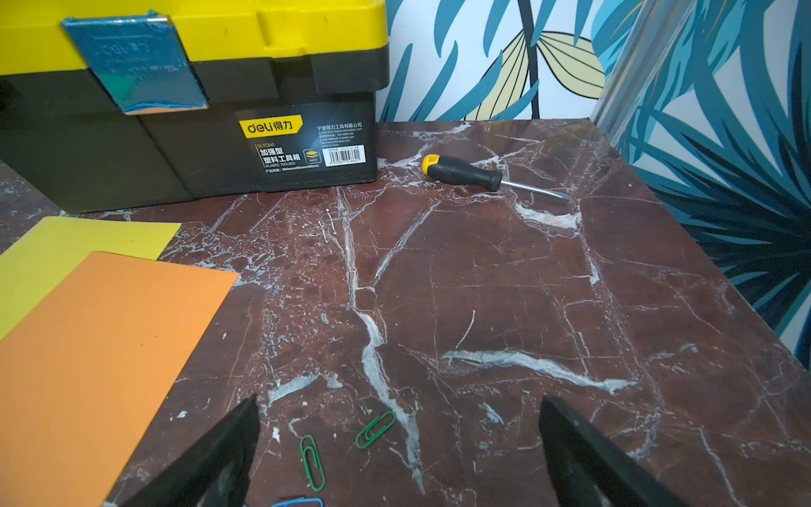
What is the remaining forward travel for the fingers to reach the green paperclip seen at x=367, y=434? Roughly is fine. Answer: Around 49 mm to go.
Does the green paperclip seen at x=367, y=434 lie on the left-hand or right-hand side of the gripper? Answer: The answer is left.
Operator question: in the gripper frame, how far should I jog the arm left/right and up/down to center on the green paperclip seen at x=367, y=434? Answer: Shift 20 mm to the left and 88 mm down.
